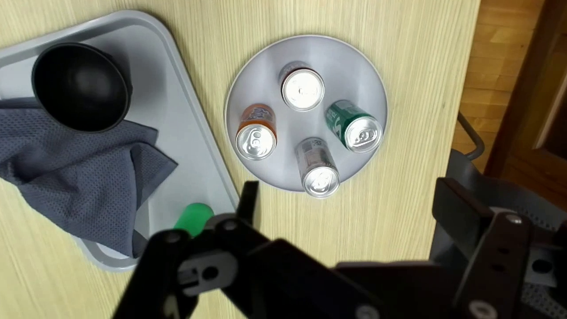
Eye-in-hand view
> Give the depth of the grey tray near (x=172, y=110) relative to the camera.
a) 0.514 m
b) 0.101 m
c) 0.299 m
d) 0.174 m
a) 0.514 m
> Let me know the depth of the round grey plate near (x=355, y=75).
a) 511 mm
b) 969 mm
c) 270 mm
a) 511 mm
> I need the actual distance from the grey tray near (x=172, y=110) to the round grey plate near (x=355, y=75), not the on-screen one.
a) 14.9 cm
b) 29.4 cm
b) 29.4 cm
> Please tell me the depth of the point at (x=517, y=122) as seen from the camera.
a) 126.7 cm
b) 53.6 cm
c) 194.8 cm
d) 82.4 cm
a) 126.7 cm
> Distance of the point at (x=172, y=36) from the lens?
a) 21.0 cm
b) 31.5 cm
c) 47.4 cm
c) 47.4 cm
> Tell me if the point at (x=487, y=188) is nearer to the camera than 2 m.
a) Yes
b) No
a) Yes
